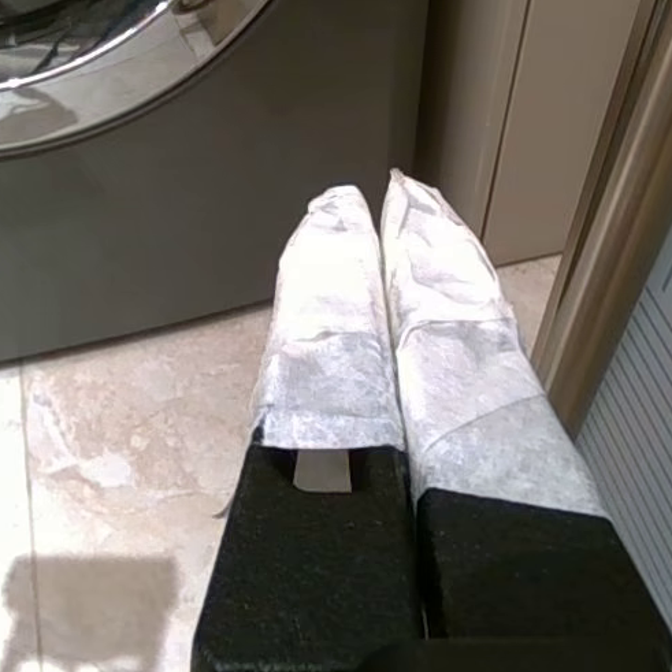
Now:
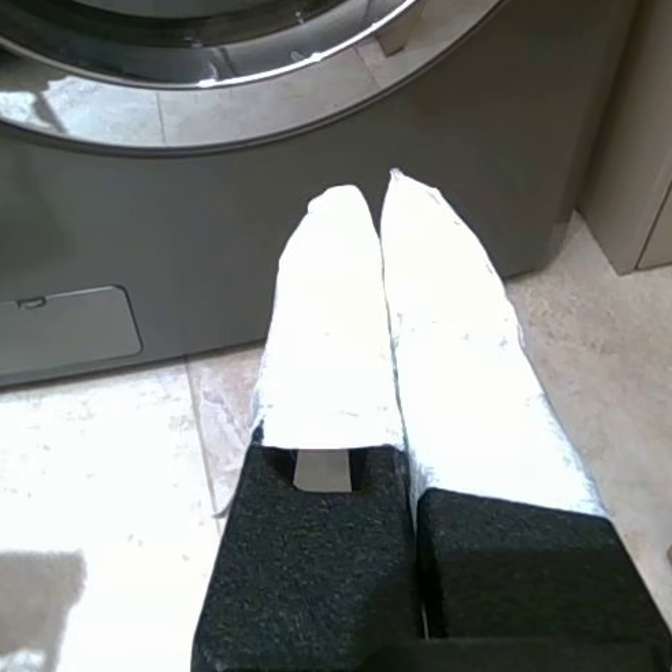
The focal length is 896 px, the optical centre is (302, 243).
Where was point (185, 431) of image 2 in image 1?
[11, 434]
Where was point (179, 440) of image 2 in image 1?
[6, 442]
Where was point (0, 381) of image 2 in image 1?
out of view
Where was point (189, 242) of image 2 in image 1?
out of view
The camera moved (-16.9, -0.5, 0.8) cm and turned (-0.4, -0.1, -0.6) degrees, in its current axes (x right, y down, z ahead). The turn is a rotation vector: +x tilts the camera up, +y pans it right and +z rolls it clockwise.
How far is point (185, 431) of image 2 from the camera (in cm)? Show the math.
Match in image 1: (11, 434)
Lens distortion: small
Without the rotation = (11, 434) rotated by (0.4, 0.1, 0.6) degrees = (11, 424)
Disparity in x = 11 − 185 = -174 px
Pixels from centre = 11 − 302 = -291 px
Depth = (focal length × move right − pixels from centre × move ahead) / disparity = (896 × (-16.9) − (-291) × 0.8) / (-174) = (-15142.4 − (-232.8)) / (-174) = -14909.6 / (-174) = 85.7 cm
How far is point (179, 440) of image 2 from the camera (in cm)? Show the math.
Match in image 1: (6, 442)
Lens distortion: small
Without the rotation = (6, 442) rotated by (0.4, 0.1, 0.6) degrees = (6, 432)
Disparity in x = 6 − 179 = -173 px
Pixels from centre = 6 − 302 = -296 px
Depth = (focal length × move right − pixels from centre × move ahead) / disparity = (896 × (-16.9) − (-296) × 0.8) / (-173) = (-15142.4 − (-236.8)) / (-173) = -14905.6 / (-173) = 86.2 cm
